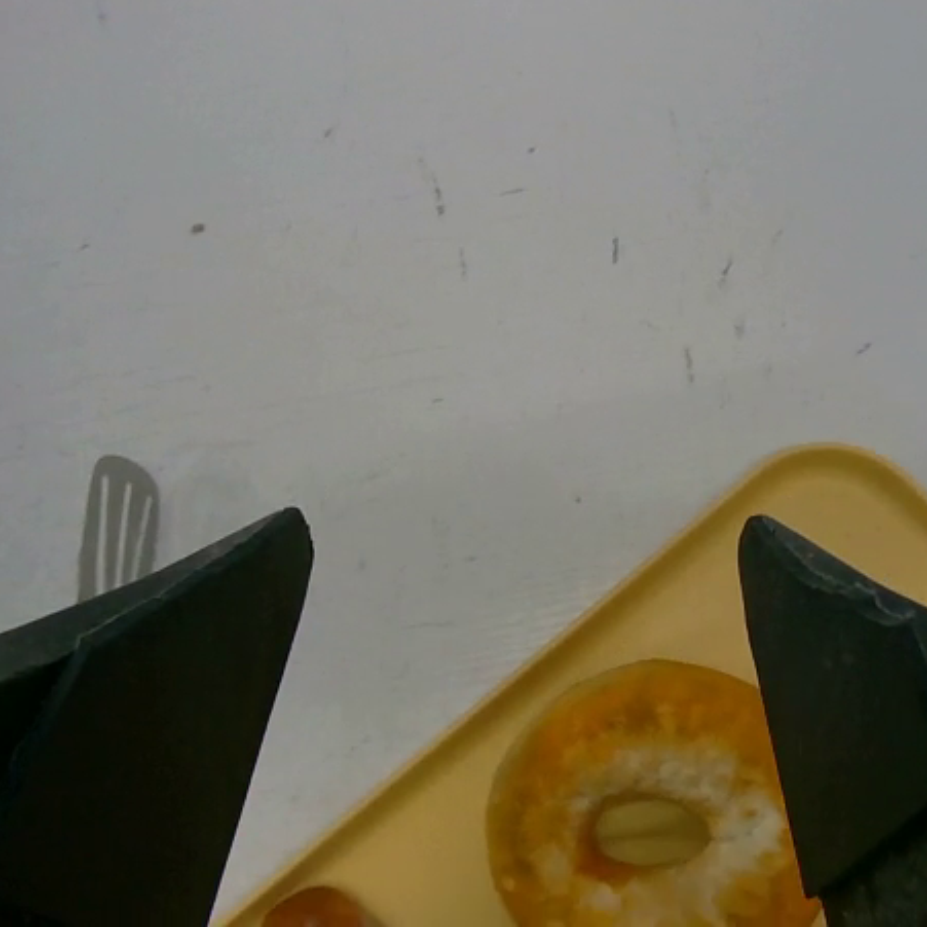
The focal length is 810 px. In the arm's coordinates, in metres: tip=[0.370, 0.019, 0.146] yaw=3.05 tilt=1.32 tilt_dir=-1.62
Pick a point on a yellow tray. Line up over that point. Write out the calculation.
Yellow tray: at (405, 854)
Where the gripper would land: (593, 656)
Error right in the image ~ -0.061 m
Error up in the image ~ -0.060 m
Image right, in the arm's axes = (cos(yaw), sin(yaw)) = (cos(3.05), sin(3.05)) = (-0.996, 0.091)
Image up, in the arm's axes = (-sin(yaw), cos(yaw)) = (-0.091, -0.996)
Move = error right * image right + error up * image up = -0.061 * (-0.996, 0.091) + (-0.060) * (-0.091, -0.996) = (0.066, 0.054) m
Target = tip + move = (0.370, 0.019) + (0.066, 0.054) = (0.436, 0.073) m
Length of the move = sqrt(0.066**2 + 0.054**2) = 0.085 m
Lined up to begin with (within 0.02 m)? 0.085 >= 0.02, so no
